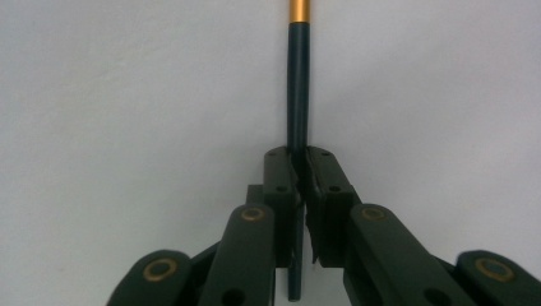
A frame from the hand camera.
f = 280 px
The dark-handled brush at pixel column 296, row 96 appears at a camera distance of nine centimetres.
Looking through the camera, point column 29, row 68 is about ten centimetres away.
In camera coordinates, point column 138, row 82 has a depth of ten centimetres.
